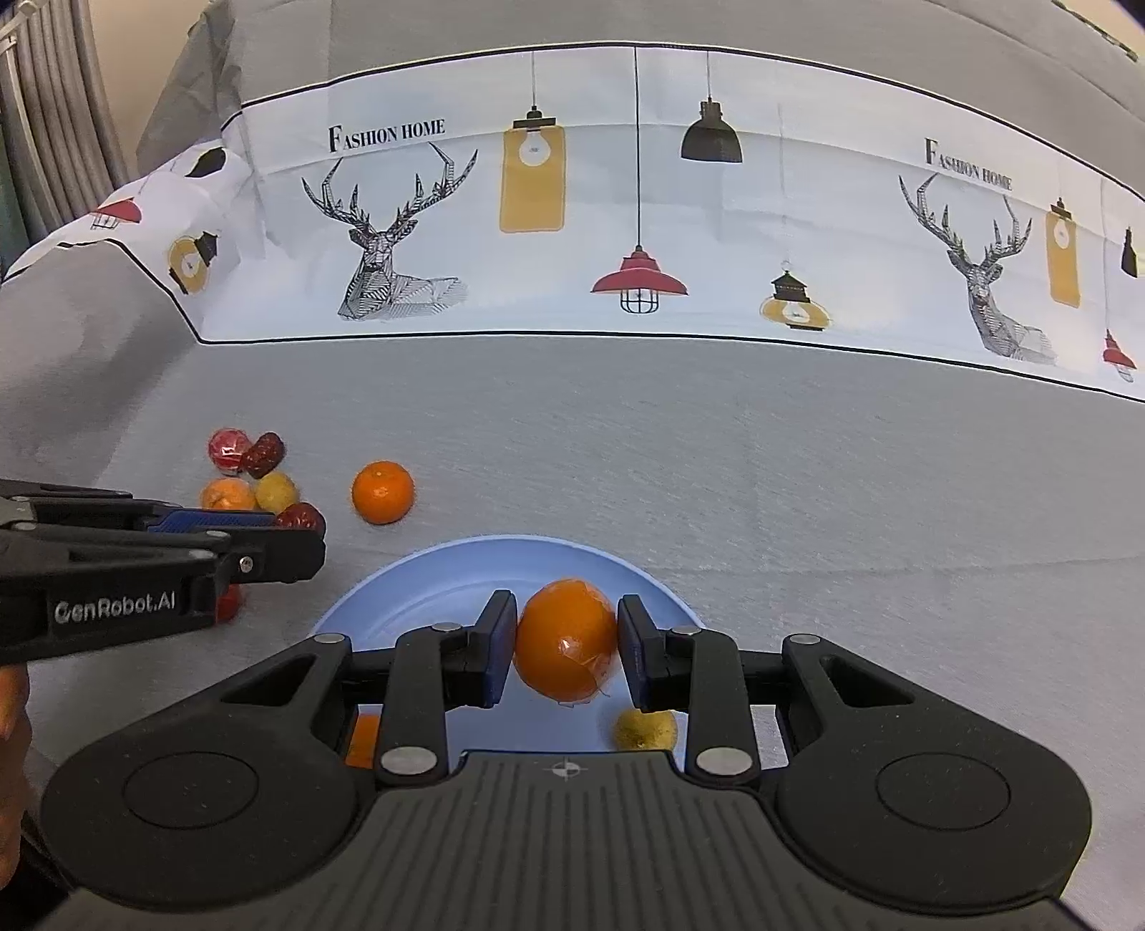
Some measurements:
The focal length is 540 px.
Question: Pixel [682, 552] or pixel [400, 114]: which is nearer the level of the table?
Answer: pixel [682, 552]

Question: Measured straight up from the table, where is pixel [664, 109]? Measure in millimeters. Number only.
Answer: 147

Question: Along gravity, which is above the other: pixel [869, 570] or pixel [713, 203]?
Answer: pixel [713, 203]

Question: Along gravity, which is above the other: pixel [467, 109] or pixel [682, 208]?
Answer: pixel [467, 109]

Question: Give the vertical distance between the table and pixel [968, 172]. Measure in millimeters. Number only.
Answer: 142

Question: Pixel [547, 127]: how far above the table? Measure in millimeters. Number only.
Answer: 129

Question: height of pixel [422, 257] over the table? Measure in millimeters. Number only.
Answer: 26

